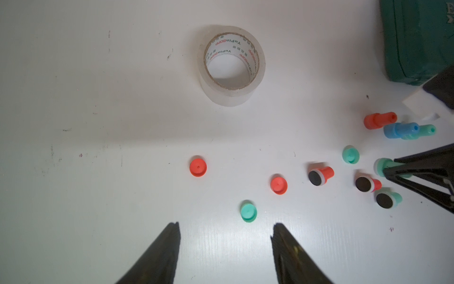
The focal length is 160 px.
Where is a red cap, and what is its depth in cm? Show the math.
Location: (197, 167)
Edges: (198, 158), (198, 176)
Apparent size = 176 − 158 = 18 px
Physical size ≈ 2.7 cm
Depth = focal length × physical size ÷ apparent size = 160 × 2.7 ÷ 18 = 24.0 cm
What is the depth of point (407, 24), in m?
0.271
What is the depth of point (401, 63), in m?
0.277
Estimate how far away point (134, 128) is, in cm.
24.4
